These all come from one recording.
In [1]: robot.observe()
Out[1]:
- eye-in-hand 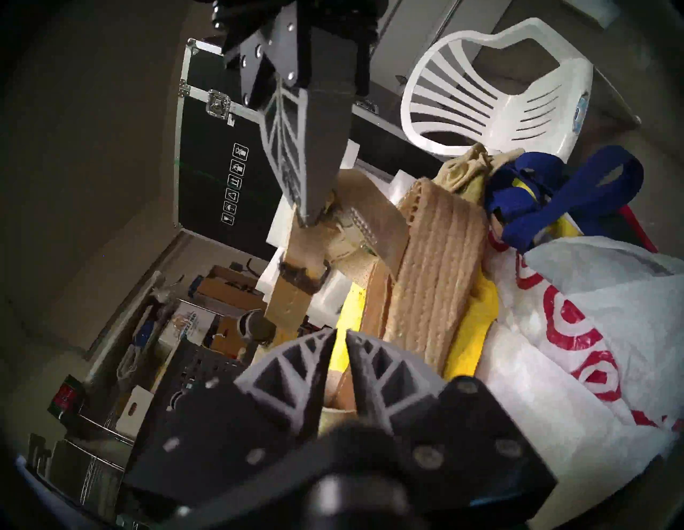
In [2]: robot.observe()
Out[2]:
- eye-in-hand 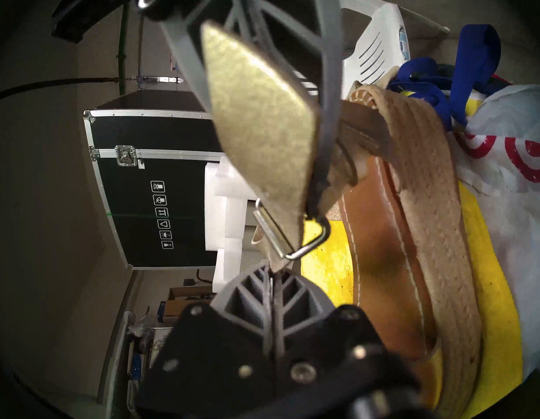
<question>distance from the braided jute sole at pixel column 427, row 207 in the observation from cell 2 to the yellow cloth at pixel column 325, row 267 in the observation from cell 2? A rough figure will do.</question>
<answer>About 0.2 m.</answer>
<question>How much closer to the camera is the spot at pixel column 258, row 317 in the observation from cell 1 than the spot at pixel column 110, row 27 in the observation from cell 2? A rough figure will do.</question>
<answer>1.6 m.</answer>
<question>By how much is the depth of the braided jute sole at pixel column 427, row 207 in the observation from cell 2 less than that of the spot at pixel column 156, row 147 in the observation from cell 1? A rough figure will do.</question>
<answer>2.7 m.</answer>
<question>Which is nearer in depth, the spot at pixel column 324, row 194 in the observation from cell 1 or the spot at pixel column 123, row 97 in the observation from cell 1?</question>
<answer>The spot at pixel column 324, row 194 in the observation from cell 1.</answer>
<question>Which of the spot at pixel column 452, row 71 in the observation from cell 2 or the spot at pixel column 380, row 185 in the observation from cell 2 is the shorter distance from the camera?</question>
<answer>The spot at pixel column 380, row 185 in the observation from cell 2.</answer>
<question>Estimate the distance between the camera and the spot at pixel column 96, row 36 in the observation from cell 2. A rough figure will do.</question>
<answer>About 1.9 m.</answer>
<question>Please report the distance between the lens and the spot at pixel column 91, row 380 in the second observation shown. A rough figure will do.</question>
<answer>About 1.6 m.</answer>
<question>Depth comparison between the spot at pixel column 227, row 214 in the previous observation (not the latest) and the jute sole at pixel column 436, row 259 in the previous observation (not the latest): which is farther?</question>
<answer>The spot at pixel column 227, row 214 in the previous observation (not the latest).</answer>
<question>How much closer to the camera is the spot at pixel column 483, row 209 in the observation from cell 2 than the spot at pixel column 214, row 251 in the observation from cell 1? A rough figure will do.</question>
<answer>3.0 m.</answer>
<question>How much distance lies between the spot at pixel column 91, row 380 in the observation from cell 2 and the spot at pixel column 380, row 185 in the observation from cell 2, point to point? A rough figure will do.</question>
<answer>About 2.9 m.</answer>
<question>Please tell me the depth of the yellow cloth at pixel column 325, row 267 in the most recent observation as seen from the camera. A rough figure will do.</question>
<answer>About 0.3 m.</answer>
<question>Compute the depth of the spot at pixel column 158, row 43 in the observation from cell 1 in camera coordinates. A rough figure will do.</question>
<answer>About 2.1 m.</answer>
